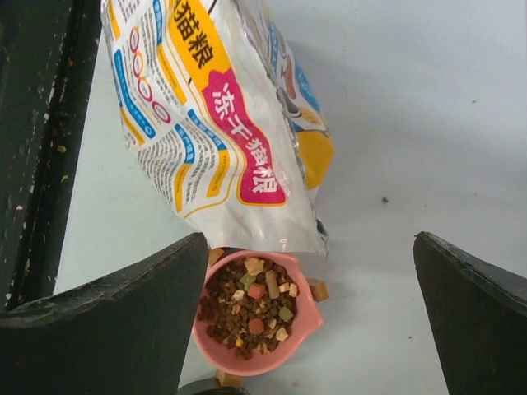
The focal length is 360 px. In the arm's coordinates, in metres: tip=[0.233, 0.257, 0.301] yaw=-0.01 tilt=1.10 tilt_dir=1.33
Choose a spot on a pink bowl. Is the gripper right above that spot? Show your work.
Pink bowl: at (220, 355)
Spot straight below the gripper: (268, 244)
Gap right in the picture ≈ 0.009 m (measured parallel to the ground, though from here the point appears left of the landing spot)
Gap up in the picture ≈ -0.105 m
Picture right, in the arm's axes = (cos(yaw), sin(yaw)) = (cos(-0.01), sin(-0.01)) = (1.000, -0.010)
Picture up, in the arm's axes = (-sin(yaw), cos(yaw)) = (0.010, 1.000)
Move = gap right * picture right + gap up * picture up = 0.009 * (1.000, -0.010) + (-0.105) * (0.010, 1.000) = (0.008, -0.105) m
Target = tip + move = (0.233, 0.257) + (0.008, -0.105) = (0.241, 0.152) m
Distance to move = sqrt(0.008^2 + (-0.105)^2) = 0.105 m
Lined up (within 0.02 m)? 0.105 >= 0.02, so no
